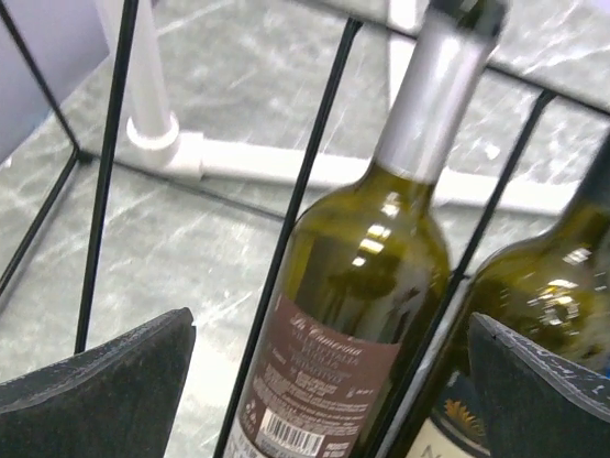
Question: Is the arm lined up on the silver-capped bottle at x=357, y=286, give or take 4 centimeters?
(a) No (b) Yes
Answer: b

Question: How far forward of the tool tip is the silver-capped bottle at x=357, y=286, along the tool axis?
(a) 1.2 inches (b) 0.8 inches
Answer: a

